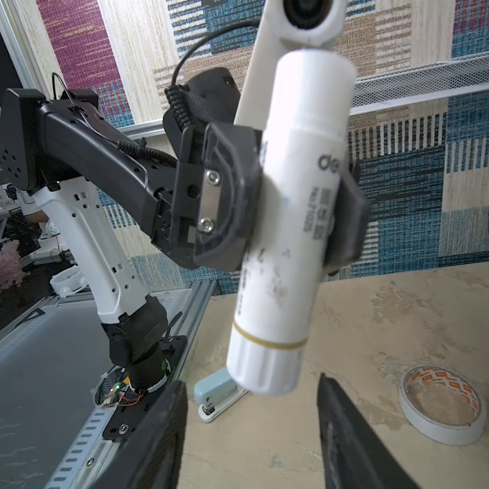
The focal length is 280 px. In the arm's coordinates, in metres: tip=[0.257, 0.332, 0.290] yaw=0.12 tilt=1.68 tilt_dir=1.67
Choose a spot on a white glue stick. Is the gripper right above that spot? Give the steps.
White glue stick: pixel (289, 220)
Spot straight below the gripper: (250, 398)
Gap right in the picture: about 0.020 m
Gap up in the picture: about 0.002 m
Picture right, in the arm's axes = (cos(yaw), sin(yaw)) = (cos(0.12), sin(0.12)) = (0.993, 0.120)
Picture up, in the arm's axes = (-sin(yaw), cos(yaw)) = (-0.120, 0.993)
Move = gap right * picture right + gap up * picture up = 0.020 * (0.993, 0.120) + 0.002 * (-0.120, 0.993) = (0.020, 0.004) m
New position = tip + move = (0.257, 0.332) + (0.020, 0.004) = (0.277, 0.336) m
Distance to move = sqrt(0.020^2 + 0.004^2) = 0.02040 m
Lined up (within 0.02 m)? 0.02040 >= 0.02, so no
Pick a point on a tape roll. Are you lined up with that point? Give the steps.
Tape roll: pixel (442, 406)
Spot straight below the gripper: (250, 398)
Gap right in the picture: about 0.207 m
Gap up in the picture: about 0.188 m (as if seen from straight overhead; perspective puts the point's pixel below the landing spot)
Picture right, in the arm's axes = (cos(yaw), sin(yaw)) = (cos(0.12), sin(0.12)) = (0.993, 0.120)
Picture up, in the arm's axes = (-sin(yaw), cos(yaw)) = (-0.120, 0.993)
Move = gap right * picture right + gap up * picture up = 0.207 * (0.993, 0.120) + 0.188 * (-0.120, 0.993) = (0.183, 0.212) m
New position = tip + move = (0.257, 0.332) + (0.183, 0.212) = (0.440, 0.544) m
Distance to move = sqrt(0.183^2 + 0.212^2) = 0.280 m
Lined up (within 0.02 m)? 0.280 >= 0.02, so no
